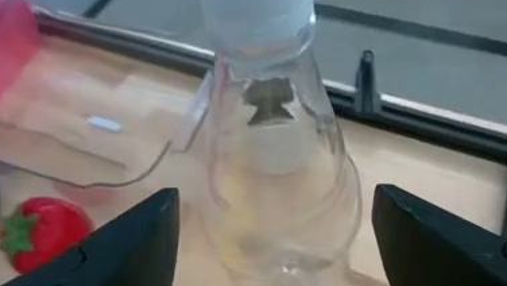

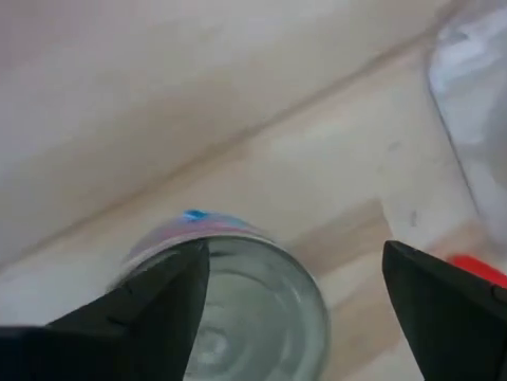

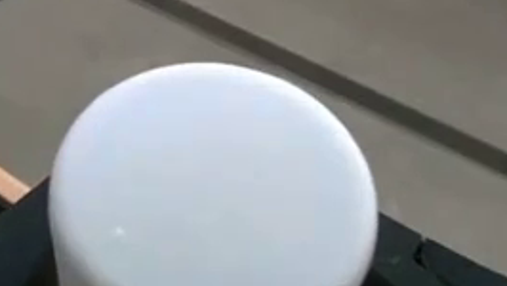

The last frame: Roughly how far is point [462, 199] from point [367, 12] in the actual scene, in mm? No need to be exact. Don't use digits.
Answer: six hundred seventy-seven millimetres
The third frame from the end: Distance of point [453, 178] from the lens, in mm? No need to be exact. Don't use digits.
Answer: three hundred eighty-seven millimetres
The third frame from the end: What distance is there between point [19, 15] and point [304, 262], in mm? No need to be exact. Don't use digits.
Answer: four hundred forty-nine millimetres
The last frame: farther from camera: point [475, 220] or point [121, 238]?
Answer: point [475, 220]
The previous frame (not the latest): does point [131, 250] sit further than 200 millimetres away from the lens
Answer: nope
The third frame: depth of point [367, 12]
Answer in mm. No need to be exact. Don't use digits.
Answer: one thousand nine hundred eighty-three millimetres
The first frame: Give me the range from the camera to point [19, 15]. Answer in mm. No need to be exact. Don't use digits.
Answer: four hundred eighty-seven millimetres
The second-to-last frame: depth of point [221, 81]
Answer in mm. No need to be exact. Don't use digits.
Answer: one hundred forty-seven millimetres
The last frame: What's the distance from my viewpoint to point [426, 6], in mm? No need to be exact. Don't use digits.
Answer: two thousand thirty-three millimetres
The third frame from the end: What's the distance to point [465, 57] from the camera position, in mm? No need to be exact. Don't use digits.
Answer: one thousand six hundred eleven millimetres
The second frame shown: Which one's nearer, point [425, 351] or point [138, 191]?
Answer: point [425, 351]
